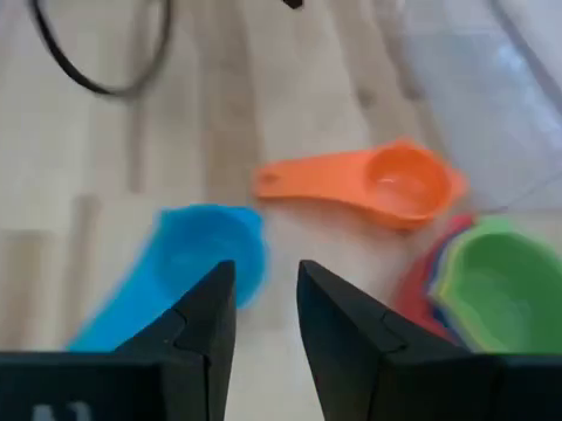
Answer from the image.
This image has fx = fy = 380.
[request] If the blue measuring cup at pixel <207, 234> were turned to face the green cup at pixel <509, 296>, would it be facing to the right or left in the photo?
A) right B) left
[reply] A
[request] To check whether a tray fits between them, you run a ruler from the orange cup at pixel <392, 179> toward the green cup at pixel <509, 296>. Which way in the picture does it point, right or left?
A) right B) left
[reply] A
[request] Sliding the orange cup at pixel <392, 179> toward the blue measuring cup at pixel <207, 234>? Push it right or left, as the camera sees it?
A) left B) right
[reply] A
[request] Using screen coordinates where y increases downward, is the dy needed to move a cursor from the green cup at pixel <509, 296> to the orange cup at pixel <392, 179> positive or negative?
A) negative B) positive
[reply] A
